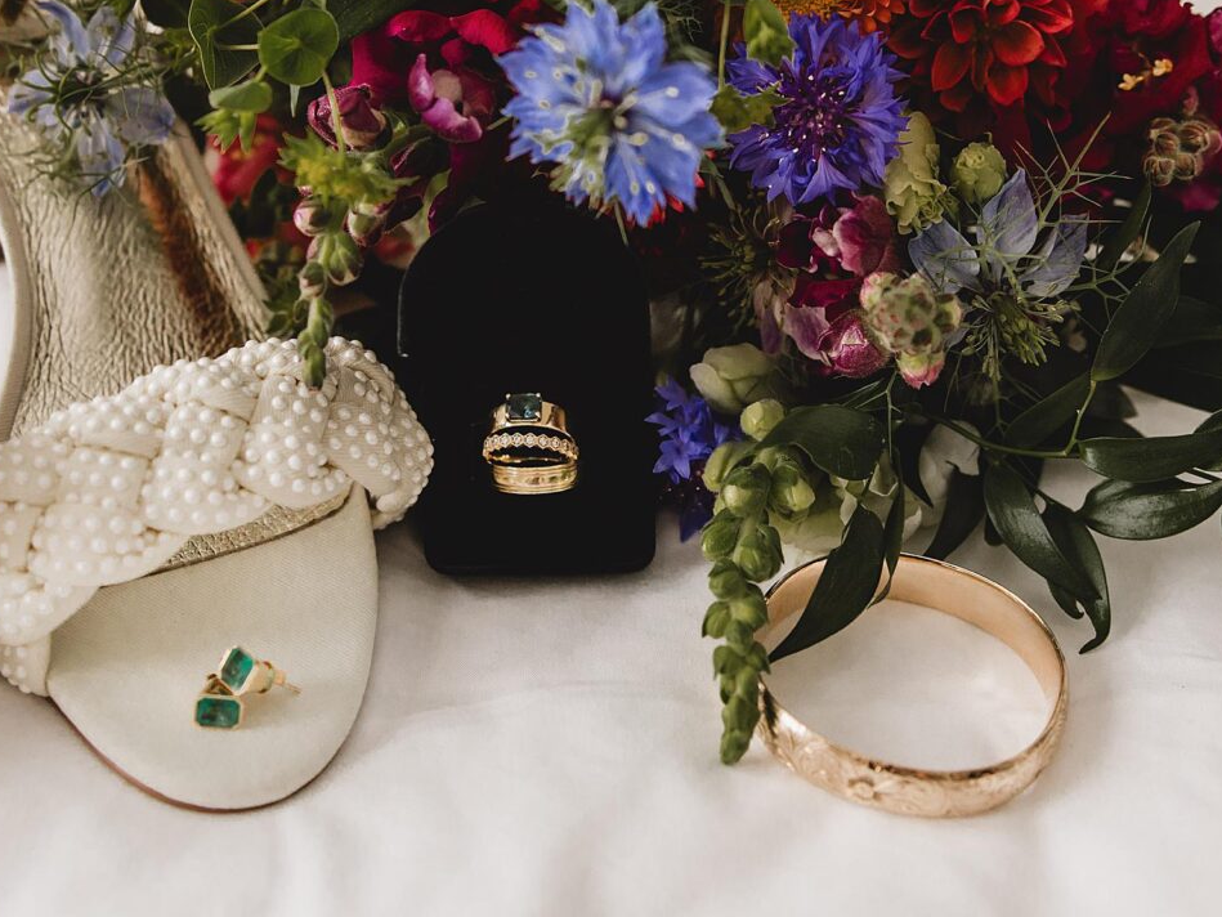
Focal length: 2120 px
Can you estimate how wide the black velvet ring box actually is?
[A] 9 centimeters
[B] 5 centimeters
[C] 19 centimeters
[B] 5 centimeters

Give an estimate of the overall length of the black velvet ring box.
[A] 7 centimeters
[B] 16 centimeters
[A] 7 centimeters

